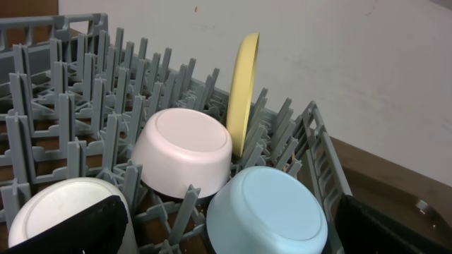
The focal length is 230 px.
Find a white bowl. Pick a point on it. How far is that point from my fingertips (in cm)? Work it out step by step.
Where the fingertips would meet: pixel (225, 208), depth ~ 9.5 cm
White bowl: pixel (182, 152), depth ~ 22.2 cm
Forward = object depth - fingertip depth = 22.2 - 9.5 = 12.7 cm
Right of the fingertips ~ -4.3 cm
Down from the fingertips ~ -0.9 cm
Straight-line distance = sqrt(forward**2 + right**2 + down**2) = sqrt(12.7**2 + (-4.3)**2 + (-0.9)**2) = 13.4 cm
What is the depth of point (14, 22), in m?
0.312
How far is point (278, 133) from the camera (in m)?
0.449
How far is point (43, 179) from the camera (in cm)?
23.7
